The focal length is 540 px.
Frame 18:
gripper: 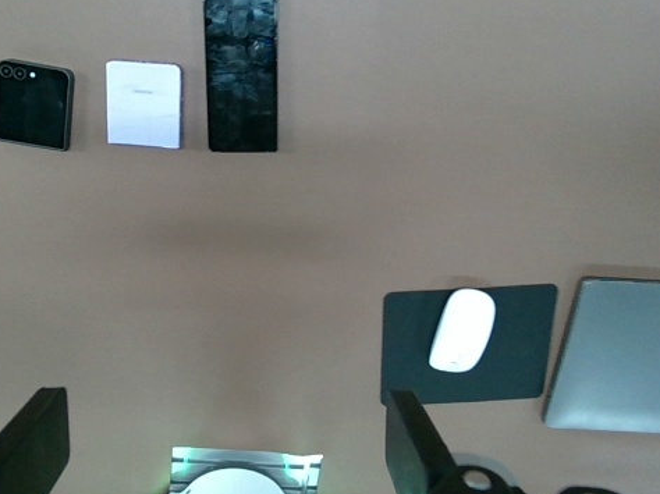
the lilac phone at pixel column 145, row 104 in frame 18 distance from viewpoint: 54.9 centimeters.
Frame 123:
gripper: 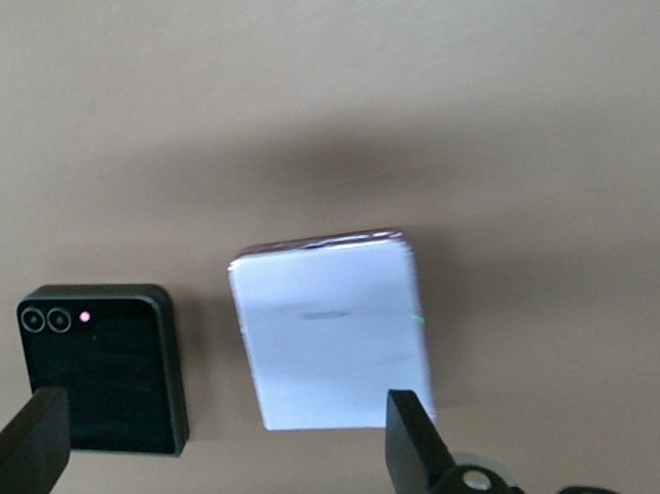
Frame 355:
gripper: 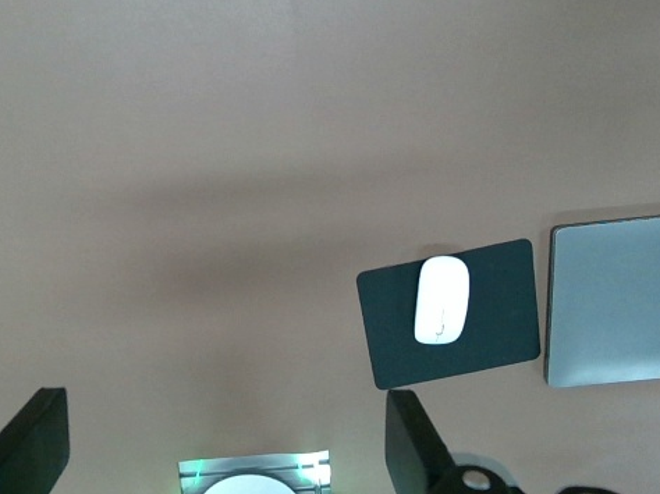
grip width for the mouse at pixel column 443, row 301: 6.0 centimeters.
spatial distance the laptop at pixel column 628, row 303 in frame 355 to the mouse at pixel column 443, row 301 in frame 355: 22.5 centimeters.
